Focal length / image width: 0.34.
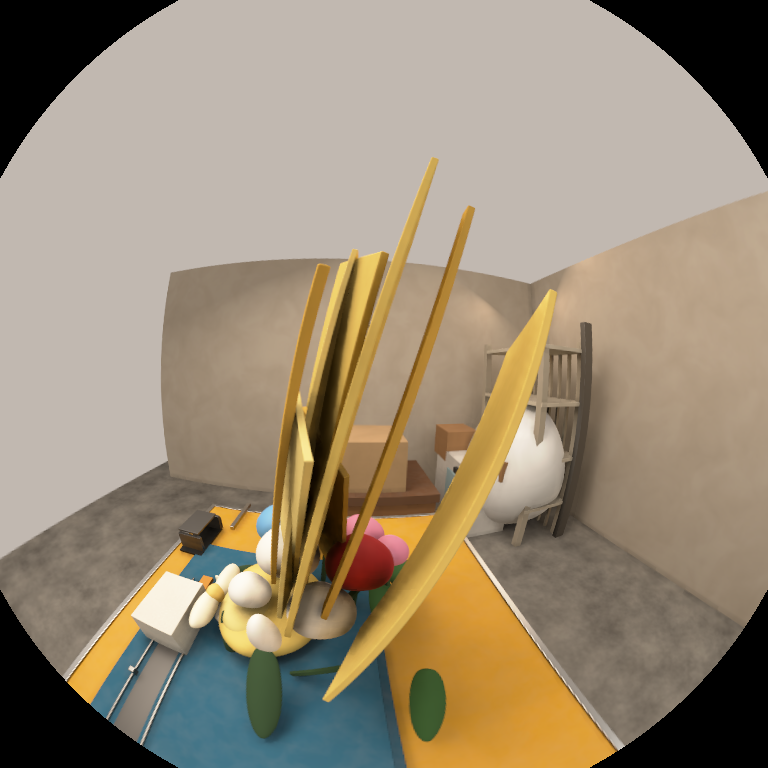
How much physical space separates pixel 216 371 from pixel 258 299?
91.7 centimetres

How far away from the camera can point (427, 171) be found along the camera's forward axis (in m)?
0.240

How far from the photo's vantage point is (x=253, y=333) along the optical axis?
8.257 ft

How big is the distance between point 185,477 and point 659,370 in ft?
16.062

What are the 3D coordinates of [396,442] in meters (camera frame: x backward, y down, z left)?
(-0.278, 0.063, -0.013)

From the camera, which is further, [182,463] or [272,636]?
[182,463]

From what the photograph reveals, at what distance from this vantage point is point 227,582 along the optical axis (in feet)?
1.485

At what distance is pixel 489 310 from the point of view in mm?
2805

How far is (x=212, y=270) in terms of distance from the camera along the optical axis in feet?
7.881

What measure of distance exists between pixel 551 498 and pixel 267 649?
2218 millimetres

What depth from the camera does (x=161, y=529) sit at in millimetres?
1450

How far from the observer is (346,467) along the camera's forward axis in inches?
67.58

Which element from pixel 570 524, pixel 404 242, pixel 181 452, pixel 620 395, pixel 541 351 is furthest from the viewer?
pixel 181 452

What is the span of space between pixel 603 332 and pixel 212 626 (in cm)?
301.4

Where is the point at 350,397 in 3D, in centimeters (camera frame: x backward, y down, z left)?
(-24.1, 1.2, 3.1)

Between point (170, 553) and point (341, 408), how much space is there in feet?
3.087

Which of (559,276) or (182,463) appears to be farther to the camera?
(182,463)

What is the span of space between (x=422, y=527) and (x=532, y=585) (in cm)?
116.3

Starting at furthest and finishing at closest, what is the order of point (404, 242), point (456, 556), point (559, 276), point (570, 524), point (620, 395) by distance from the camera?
point (559, 276), point (570, 524), point (620, 395), point (456, 556), point (404, 242)

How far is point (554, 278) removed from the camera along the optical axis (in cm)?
238.4

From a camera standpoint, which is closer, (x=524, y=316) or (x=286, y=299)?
(x=286, y=299)

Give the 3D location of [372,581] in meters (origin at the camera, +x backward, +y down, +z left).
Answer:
(-0.348, 0.326, 0.019)

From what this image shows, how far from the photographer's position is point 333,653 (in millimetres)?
366
